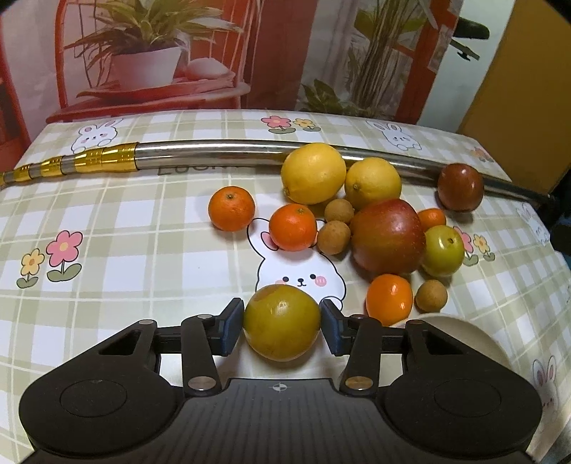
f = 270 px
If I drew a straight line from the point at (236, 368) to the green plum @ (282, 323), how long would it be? 54 millimetres
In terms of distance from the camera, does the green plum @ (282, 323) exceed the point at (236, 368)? No
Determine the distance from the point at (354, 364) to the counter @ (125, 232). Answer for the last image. 209 millimetres
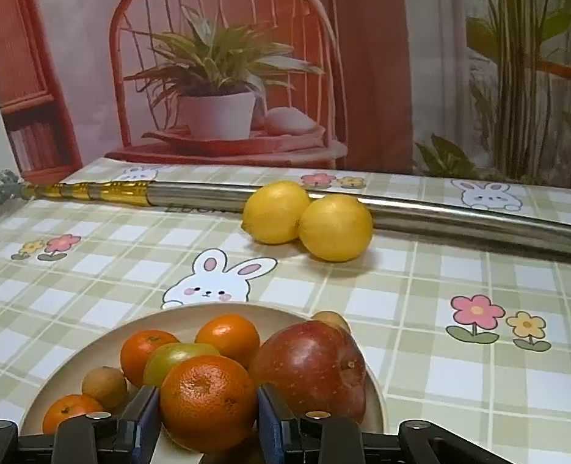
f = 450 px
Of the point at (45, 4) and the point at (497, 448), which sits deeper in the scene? The point at (45, 4)
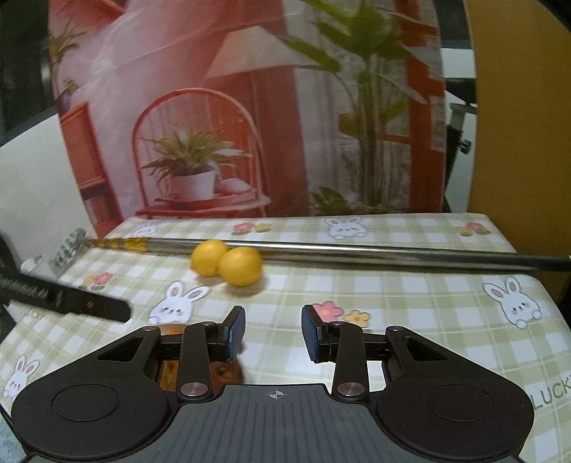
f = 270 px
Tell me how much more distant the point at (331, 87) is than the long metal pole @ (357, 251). 184 millimetres
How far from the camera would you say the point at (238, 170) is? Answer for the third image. 712 millimetres
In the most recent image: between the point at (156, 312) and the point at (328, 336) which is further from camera The point at (156, 312)
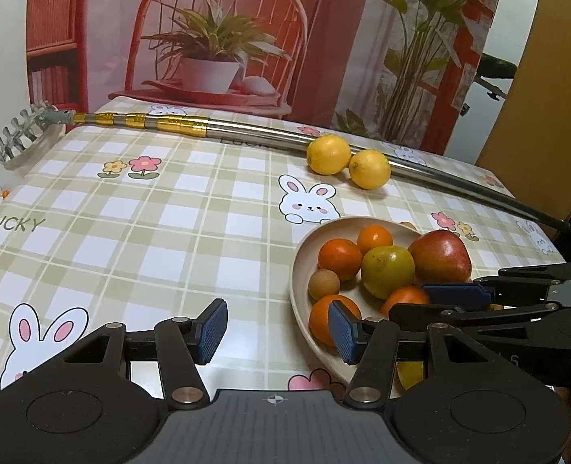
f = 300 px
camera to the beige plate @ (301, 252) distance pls 249 millimetres
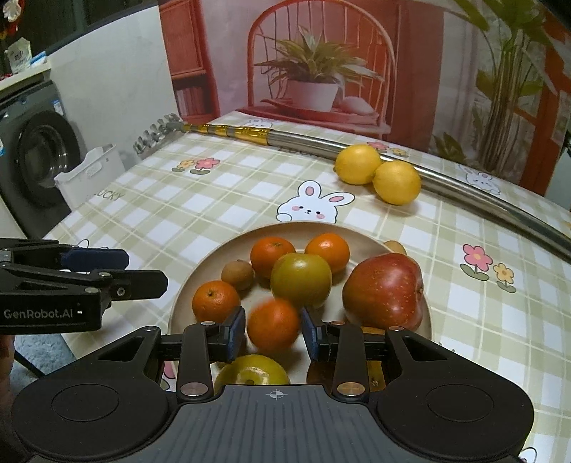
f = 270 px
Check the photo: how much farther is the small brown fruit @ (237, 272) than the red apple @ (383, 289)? 60 millimetres
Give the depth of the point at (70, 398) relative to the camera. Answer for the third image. 41 millimetres
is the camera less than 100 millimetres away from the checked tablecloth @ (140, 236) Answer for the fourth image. No
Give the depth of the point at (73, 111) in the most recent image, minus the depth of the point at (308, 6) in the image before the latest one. 464 millimetres
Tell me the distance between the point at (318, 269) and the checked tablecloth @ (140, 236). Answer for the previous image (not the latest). 164 millimetres
